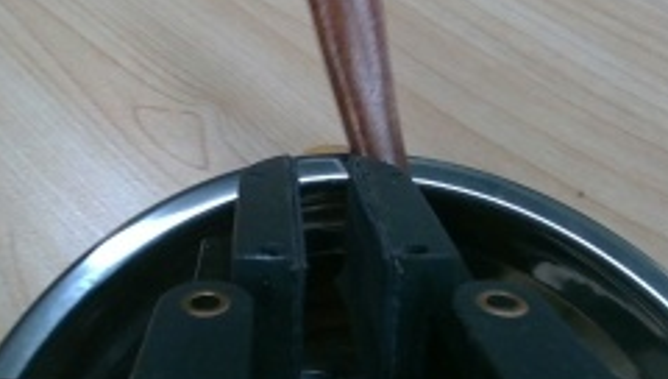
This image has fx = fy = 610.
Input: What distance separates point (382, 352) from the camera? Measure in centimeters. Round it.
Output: 8 centimetres
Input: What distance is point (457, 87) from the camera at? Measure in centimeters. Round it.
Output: 19 centimetres
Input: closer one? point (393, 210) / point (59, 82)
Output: Point (393, 210)
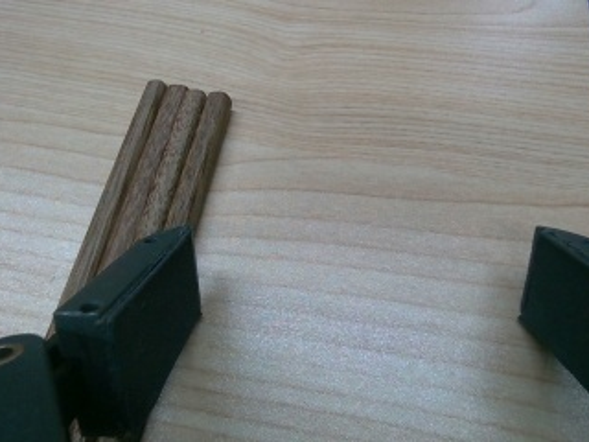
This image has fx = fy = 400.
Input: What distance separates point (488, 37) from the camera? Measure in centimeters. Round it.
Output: 14 centimetres
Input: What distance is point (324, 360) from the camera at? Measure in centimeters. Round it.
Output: 9 centimetres
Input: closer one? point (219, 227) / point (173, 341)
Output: Point (173, 341)
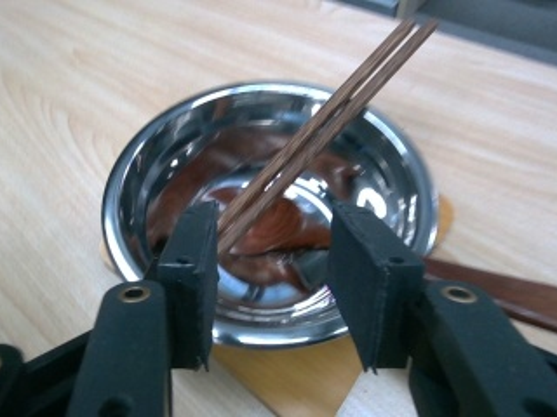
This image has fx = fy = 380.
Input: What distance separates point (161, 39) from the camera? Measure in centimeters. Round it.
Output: 31 centimetres
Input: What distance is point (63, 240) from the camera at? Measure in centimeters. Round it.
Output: 20 centimetres
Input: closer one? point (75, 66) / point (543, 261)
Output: Point (543, 261)
